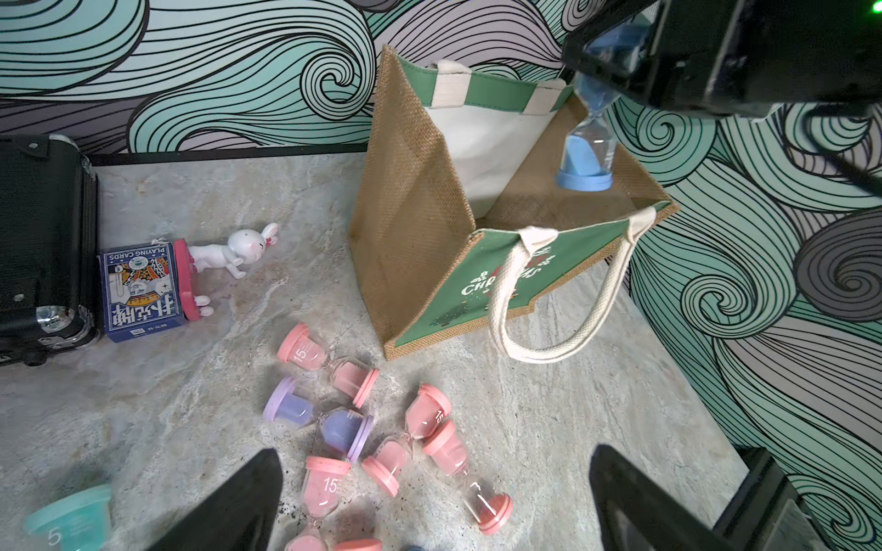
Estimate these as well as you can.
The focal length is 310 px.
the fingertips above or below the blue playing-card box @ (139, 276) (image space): below
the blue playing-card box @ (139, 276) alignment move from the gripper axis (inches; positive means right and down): -11.9, 2.0
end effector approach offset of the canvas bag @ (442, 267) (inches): 6.2
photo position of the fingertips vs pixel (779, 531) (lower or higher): higher
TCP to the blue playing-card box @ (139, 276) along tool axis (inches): 8.8
